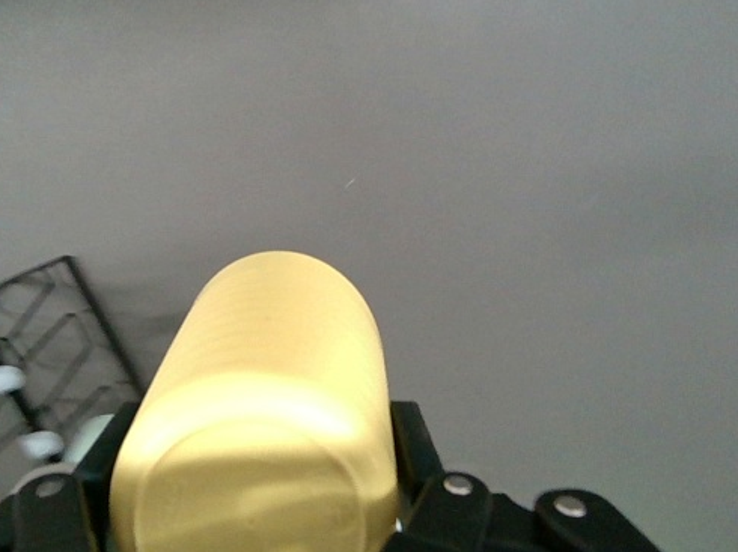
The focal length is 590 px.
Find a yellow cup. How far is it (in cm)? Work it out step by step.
Position in the image: (253, 480)
Edges: (134, 420), (389, 420)
Apparent size = 389 - 134 = 255 px
Real size ~ 5.5 cm
Distance = focal length * real size / apparent size = 590 * 5.5 / 255 = 12.7 cm
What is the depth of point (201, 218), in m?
0.56
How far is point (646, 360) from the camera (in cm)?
59.0
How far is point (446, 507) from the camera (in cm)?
10.6
